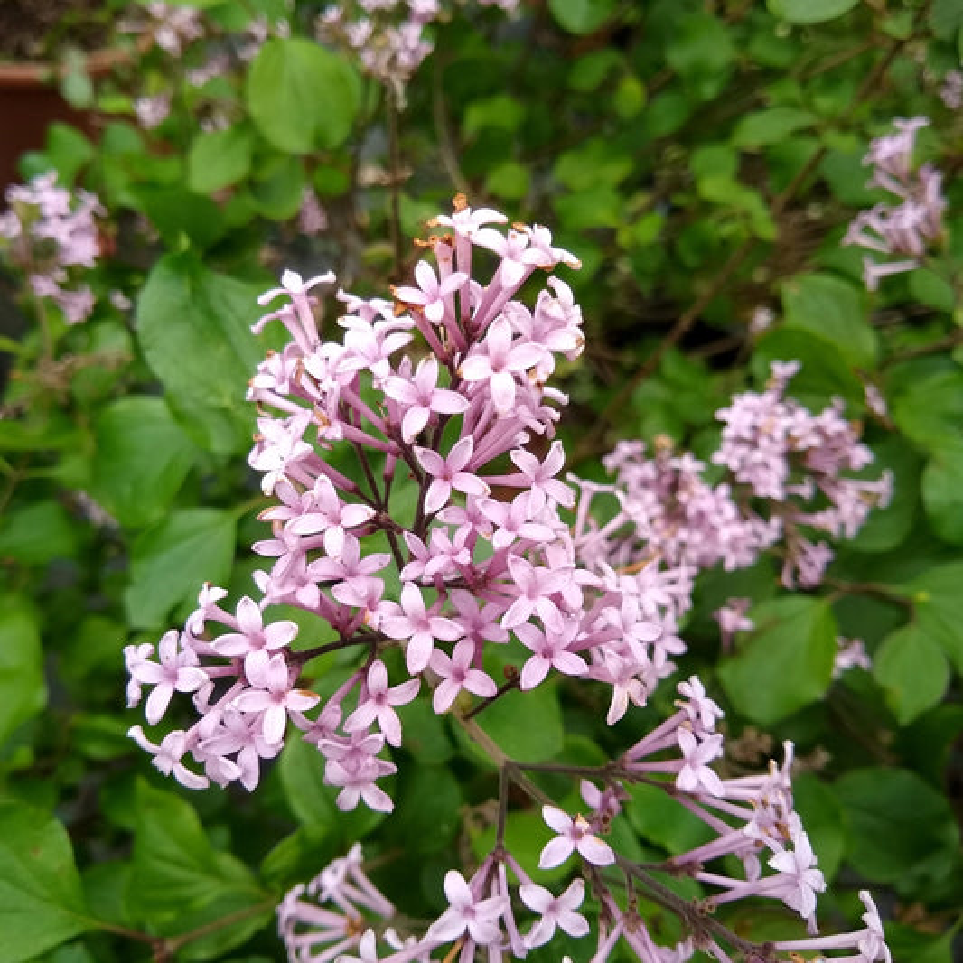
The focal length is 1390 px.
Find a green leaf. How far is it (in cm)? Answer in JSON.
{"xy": [201, 347], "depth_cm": 21.3}
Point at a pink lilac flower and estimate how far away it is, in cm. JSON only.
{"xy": [906, 214], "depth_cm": 26.4}
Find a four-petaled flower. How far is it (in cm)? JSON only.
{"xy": [573, 841], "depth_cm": 16.6}
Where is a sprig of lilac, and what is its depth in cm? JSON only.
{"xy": [474, 593], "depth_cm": 17.0}
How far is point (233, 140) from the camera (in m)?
0.287
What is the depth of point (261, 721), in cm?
16.4
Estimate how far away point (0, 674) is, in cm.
23.5
